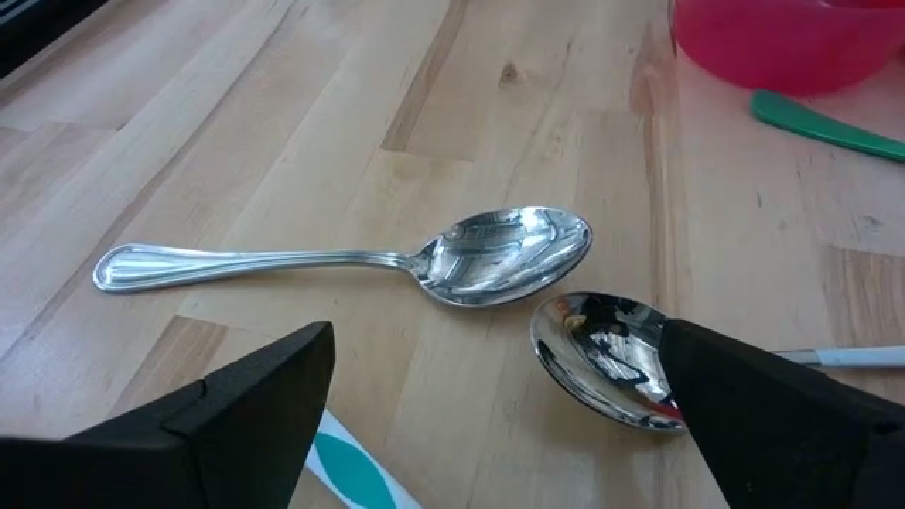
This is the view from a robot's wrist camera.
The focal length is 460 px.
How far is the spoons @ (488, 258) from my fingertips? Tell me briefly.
Looks like 4.9 centimeters.

